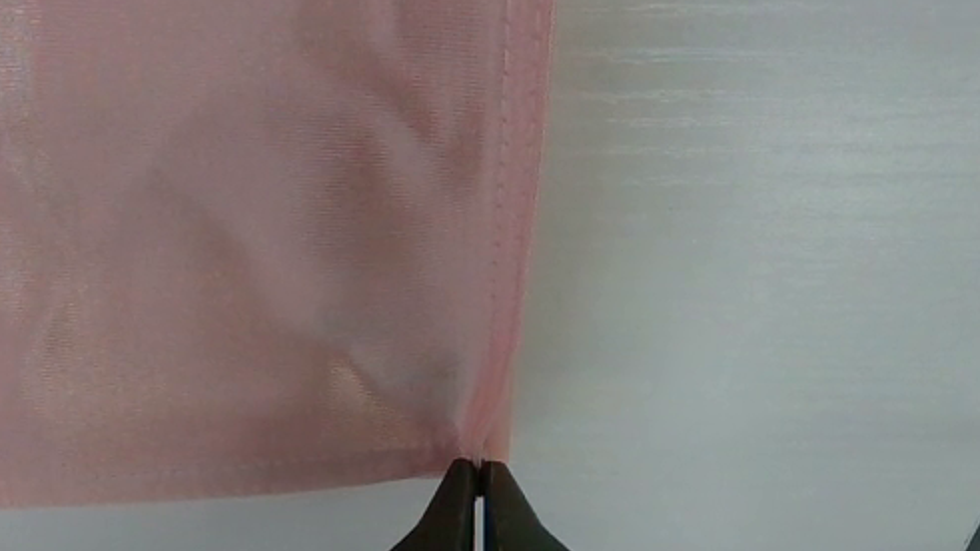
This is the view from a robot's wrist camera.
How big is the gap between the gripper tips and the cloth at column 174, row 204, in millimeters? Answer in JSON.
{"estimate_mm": 72}
